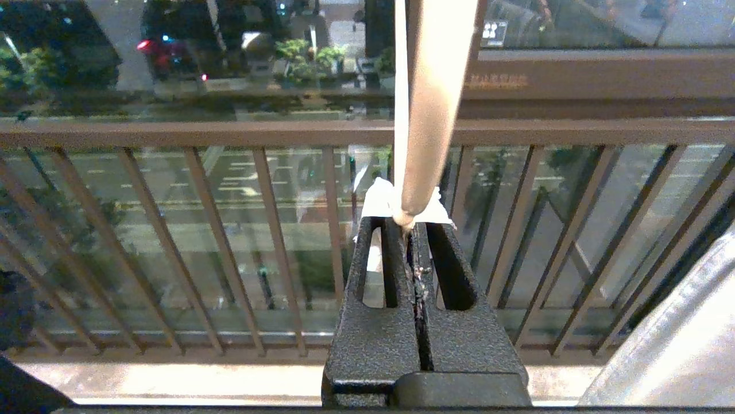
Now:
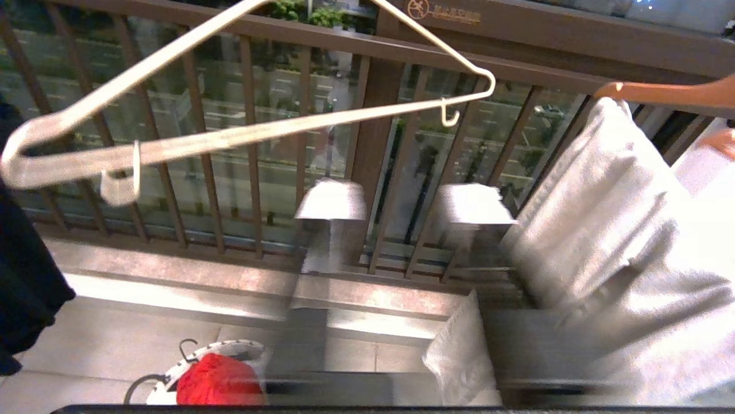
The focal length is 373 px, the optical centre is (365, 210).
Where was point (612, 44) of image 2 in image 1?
[703, 88]
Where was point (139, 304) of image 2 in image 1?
out of view
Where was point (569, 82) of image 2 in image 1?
[650, 139]
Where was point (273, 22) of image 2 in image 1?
[280, 130]
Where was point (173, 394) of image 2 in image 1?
out of view
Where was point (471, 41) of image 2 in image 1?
[521, 113]
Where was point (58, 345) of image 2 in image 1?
out of view
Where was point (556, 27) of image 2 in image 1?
[627, 81]
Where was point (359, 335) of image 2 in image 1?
out of view
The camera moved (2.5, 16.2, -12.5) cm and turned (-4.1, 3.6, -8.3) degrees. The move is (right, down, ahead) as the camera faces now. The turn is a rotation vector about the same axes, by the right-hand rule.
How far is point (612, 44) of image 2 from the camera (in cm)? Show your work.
Same point in image 1: (703, 88)
Lens distortion: small
Without the rotation = (703, 88) rotated by (4.1, -3.6, 8.3) degrees = (684, 113)
Parallax in x = 684 − 612 = 72 px
Pixels from centre = 684 − 365 = 319 px
Depth = (focal length × move right − pixels from centre × move ahead) ÷ parallax = (373 × 2.5 − 319 × (-12.5)) ÷ 72 = (932.5 − (-3987.5)) ÷ 72 = 4920 ÷ 72 = 68.3 cm
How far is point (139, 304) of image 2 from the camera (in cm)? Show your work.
Same point in image 1: out of view, so can't triangulate
Depth by eye ≈ 132.2 cm
